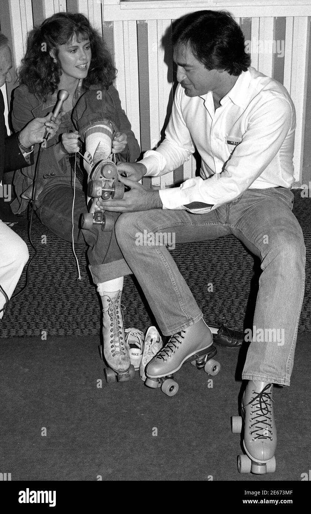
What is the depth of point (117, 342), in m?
1.641
